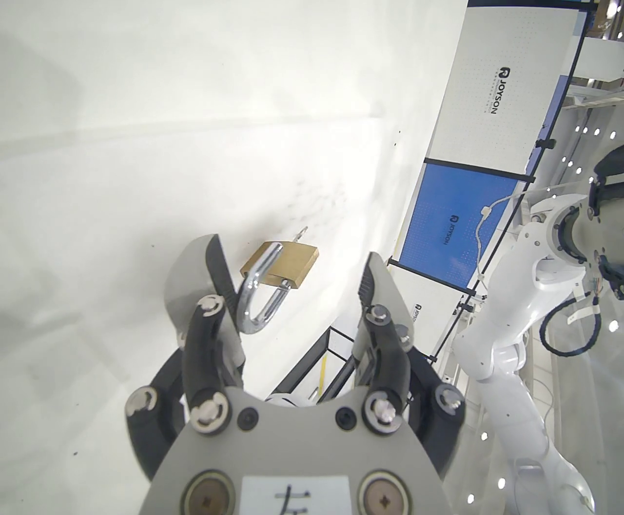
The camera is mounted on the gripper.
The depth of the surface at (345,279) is 15 in.
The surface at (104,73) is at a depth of 3 in.
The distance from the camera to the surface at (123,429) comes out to 6 in.
